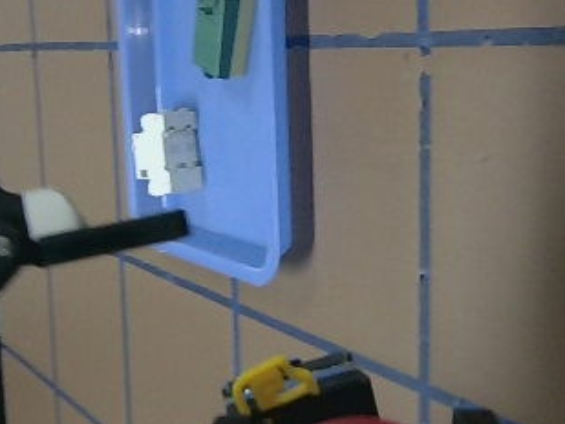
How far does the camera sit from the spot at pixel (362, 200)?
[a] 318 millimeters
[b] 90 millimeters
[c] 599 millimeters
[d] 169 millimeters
c
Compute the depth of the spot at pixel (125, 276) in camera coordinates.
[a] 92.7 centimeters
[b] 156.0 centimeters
a
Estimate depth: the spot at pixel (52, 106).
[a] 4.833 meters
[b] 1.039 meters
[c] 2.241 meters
b
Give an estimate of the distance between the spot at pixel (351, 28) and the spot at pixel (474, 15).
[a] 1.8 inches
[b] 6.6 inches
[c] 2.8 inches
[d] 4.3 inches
d
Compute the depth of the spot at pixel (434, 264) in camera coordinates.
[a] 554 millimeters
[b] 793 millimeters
a
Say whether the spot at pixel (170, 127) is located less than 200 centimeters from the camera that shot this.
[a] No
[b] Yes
b
